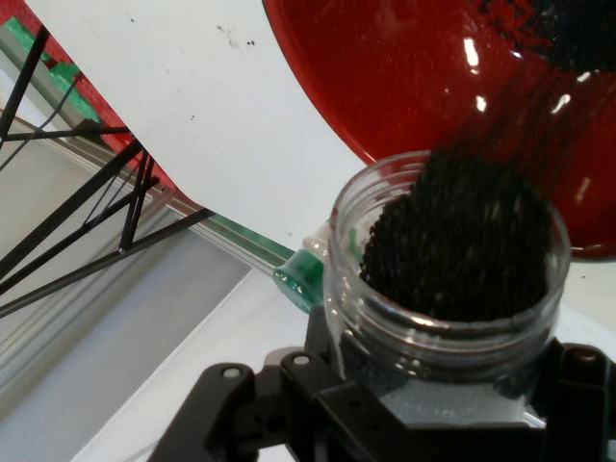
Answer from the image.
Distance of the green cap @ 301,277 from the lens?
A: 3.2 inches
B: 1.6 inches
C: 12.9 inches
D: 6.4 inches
C
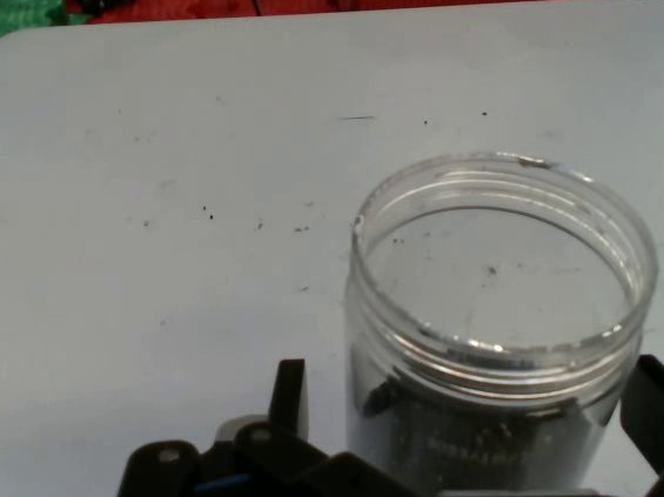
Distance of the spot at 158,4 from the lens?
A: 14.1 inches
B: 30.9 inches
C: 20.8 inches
B
